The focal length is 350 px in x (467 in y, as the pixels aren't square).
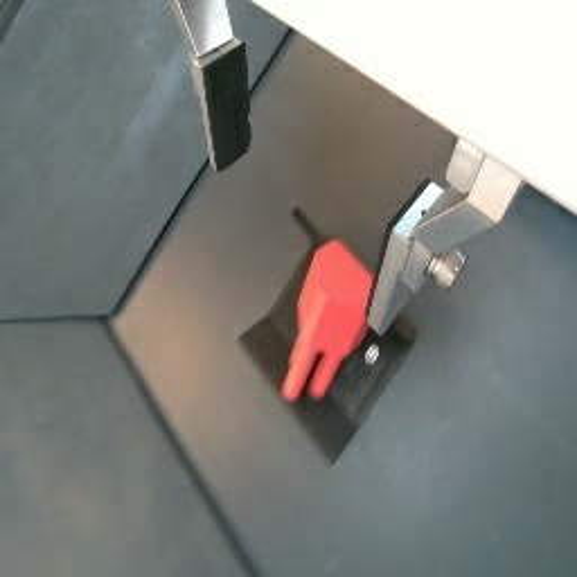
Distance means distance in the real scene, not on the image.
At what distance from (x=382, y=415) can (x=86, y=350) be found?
0.332 meters

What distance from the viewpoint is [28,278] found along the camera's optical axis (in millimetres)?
397

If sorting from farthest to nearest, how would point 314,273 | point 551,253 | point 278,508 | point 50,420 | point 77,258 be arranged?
point 77,258
point 50,420
point 278,508
point 551,253
point 314,273

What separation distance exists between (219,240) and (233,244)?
18mm

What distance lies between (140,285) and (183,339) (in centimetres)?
8.1

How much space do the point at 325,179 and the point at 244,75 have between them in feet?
0.737

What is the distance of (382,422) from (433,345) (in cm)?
6.9

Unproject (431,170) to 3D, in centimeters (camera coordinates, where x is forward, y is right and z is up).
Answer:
(32.9, 14.1, 8.3)

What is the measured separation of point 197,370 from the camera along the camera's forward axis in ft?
1.258

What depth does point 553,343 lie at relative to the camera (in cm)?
27.9

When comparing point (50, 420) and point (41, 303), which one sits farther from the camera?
point (41, 303)

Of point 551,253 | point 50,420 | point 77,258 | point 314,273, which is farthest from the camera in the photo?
point 77,258

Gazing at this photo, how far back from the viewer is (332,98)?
1.219 feet

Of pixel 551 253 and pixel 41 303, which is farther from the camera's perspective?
pixel 41 303

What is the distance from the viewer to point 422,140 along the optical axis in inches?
13.17

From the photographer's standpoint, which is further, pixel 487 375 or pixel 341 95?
pixel 341 95

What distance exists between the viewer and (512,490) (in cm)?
27.6

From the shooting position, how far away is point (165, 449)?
0.369 metres

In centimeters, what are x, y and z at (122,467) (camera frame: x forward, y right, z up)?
(35.0, -16.0, -13.5)

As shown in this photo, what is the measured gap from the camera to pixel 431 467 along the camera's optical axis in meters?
0.296

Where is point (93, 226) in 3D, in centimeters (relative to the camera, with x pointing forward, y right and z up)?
(39.8, -21.5, 5.3)

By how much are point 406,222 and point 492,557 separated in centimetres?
26.9

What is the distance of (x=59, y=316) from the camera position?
1.372ft
